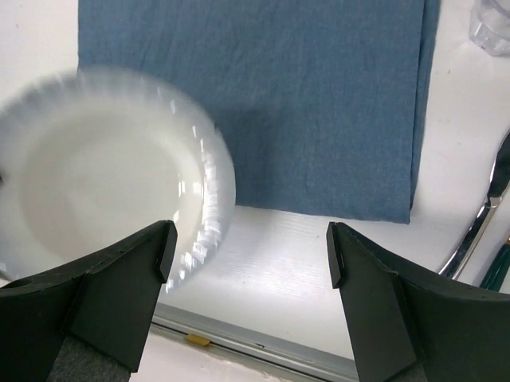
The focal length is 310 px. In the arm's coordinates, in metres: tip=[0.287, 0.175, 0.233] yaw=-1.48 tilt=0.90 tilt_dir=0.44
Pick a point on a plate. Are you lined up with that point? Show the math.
Plate: pixel (103, 176)
Where the gripper would land if lowered vertically: (333, 198)
Offset right in the image ≈ -0.179 m
Offset up in the image ≈ 0.024 m
Image right, in the arm's axes = (cos(yaw), sin(yaw)) = (cos(-1.48), sin(-1.48)) = (0.091, -0.996)
Image up, in the arm's axes = (-sin(yaw), cos(yaw)) = (0.996, 0.091)
Move = offset right × image right + offset up × image up = -0.179 × (0.091, -0.996) + 0.024 × (0.996, 0.091) = (0.008, 0.180) m
New position = tip + move = (0.287, 0.175) + (0.008, 0.180) = (0.295, 0.355) m
Length of the move = √(0.008² + 0.180²) = 0.180 m
Lined up (within 0.02 m)? 0.180 ≥ 0.02, so no
